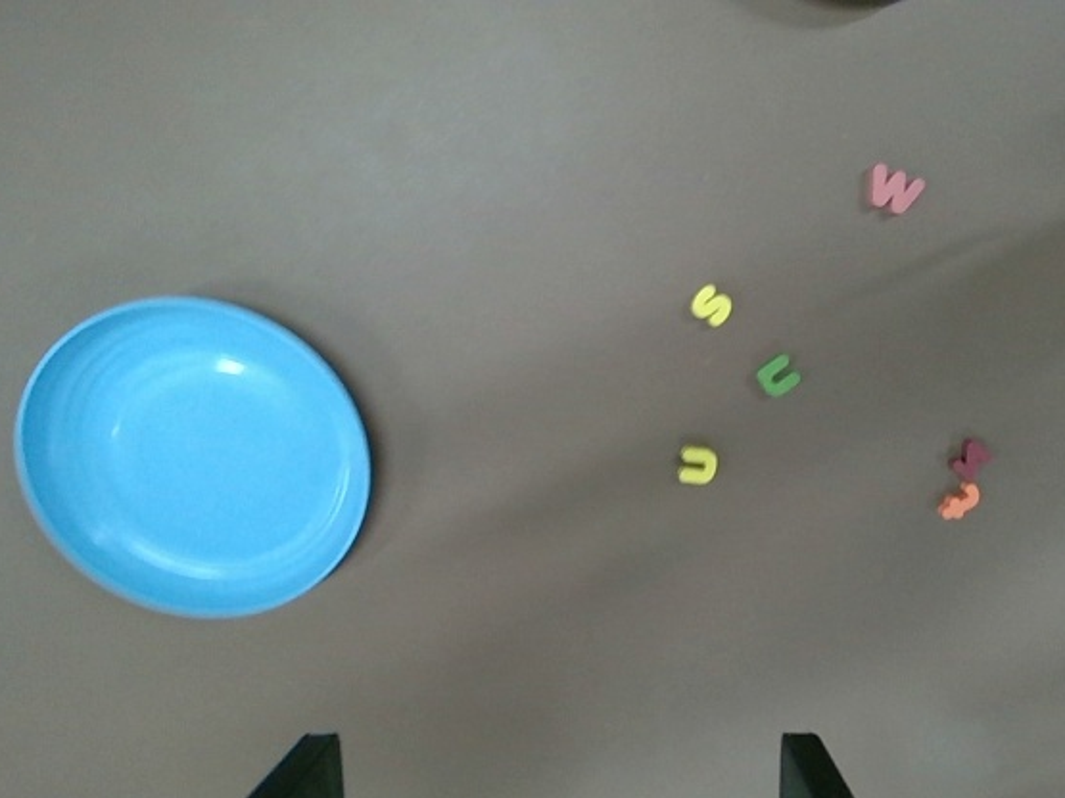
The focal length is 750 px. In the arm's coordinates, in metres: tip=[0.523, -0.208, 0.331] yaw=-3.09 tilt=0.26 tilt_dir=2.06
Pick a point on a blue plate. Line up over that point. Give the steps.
Blue plate: pixel (192, 451)
Spot straight below the gripper: (534, 401)
Gap right in the picture ≈ -0.212 m
Gap up in the picture ≈ -0.019 m
Picture right, in the arm's axes = (cos(yaw), sin(yaw)) = (cos(-3.09), sin(-3.09)) = (-0.999, -0.052)
Picture up, in the arm's axes = (-sin(yaw), cos(yaw)) = (0.052, -0.999)
Move = gap right * picture right + gap up * picture up = -0.212 * (-0.999, -0.052) + (-0.019) * (0.052, -0.999) = (0.211, 0.030) m
New position = tip + move = (0.523, -0.208) + (0.211, 0.030) = (0.734, -0.178) m
Length of the move = sqrt(0.211^2 + 0.030^2) = 0.213 m
Lined up to begin with (within 0.02 m)? 0.213 >= 0.02, so no
